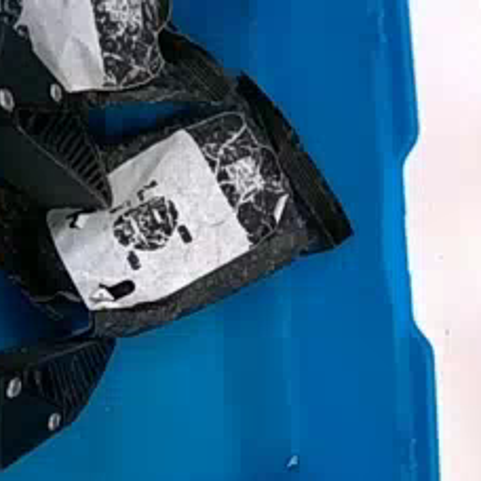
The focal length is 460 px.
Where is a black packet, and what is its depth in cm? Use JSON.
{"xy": [226, 207], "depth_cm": 18.4}
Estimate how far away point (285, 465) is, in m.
0.247
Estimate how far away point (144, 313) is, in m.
0.176
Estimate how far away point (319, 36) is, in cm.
20.2
